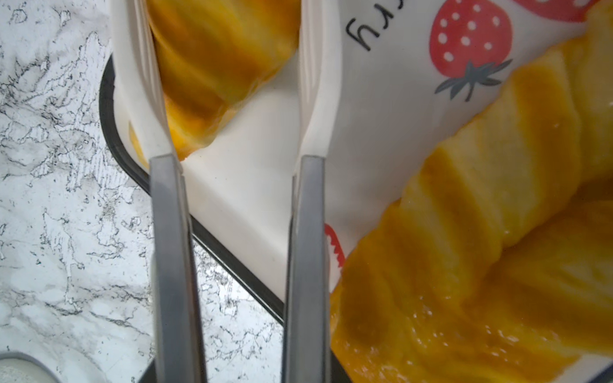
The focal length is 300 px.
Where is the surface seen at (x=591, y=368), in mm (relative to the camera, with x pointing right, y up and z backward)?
(113, -67, -150)

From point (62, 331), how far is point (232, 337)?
133 mm

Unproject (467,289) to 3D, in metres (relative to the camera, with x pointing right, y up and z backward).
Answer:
(0.059, -0.035, -0.128)

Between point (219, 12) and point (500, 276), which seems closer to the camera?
point (219, 12)

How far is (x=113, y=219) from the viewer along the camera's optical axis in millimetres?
176

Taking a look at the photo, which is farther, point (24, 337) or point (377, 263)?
point (24, 337)

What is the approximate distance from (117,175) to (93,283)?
75mm

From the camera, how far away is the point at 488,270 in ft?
0.435

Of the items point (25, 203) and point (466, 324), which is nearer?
point (466, 324)

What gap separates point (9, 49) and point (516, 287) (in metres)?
0.310

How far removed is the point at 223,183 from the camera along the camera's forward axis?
0.537ft

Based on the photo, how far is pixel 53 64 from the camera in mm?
167

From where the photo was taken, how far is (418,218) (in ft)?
0.411

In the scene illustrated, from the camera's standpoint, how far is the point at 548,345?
0.127 meters

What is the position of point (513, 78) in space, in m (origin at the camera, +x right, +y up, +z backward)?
(0.072, 0.038, -0.123)

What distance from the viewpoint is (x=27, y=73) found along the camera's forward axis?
0.169 m

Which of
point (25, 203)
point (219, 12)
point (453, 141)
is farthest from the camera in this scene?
point (25, 203)

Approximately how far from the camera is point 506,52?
0.149 metres

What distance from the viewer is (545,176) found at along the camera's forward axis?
118 mm

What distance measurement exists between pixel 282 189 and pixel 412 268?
71mm

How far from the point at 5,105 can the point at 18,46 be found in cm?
4.0

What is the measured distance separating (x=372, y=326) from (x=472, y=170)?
0.066 meters

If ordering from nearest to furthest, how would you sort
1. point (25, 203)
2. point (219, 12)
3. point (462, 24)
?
point (219, 12) < point (462, 24) < point (25, 203)
